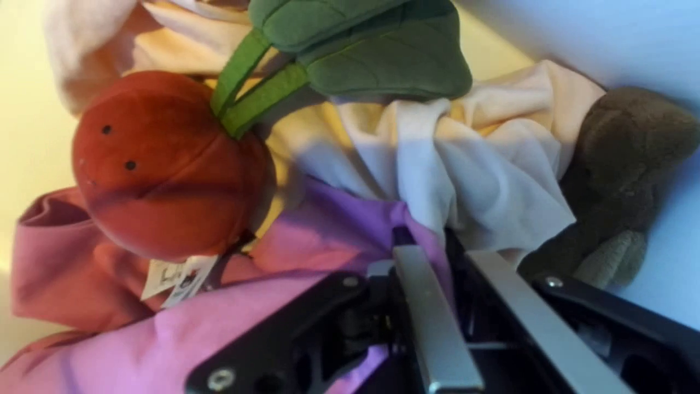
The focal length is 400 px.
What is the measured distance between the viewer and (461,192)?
15.4cm

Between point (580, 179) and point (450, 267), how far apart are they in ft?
0.245

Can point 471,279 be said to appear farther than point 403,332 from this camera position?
Yes

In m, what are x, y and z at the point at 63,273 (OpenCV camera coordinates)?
(-0.140, 0.036, 0.195)

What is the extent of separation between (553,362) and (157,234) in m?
0.144

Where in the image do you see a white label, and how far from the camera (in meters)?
(191,279), 0.177 meters

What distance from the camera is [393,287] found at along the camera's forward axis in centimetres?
11.7

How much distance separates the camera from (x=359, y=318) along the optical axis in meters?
0.116

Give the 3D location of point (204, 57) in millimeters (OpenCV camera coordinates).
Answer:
(-60, -58, 165)

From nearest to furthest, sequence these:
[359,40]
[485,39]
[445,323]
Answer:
[445,323], [359,40], [485,39]

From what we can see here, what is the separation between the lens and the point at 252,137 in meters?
0.175

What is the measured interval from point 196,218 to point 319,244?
51mm

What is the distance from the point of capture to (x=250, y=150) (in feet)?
0.570

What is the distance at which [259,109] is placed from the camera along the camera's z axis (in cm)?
15.9

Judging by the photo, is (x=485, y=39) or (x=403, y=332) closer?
(x=403, y=332)

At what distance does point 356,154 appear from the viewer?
0.166 metres

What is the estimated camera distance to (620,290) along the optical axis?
7.95 inches

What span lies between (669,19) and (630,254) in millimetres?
105
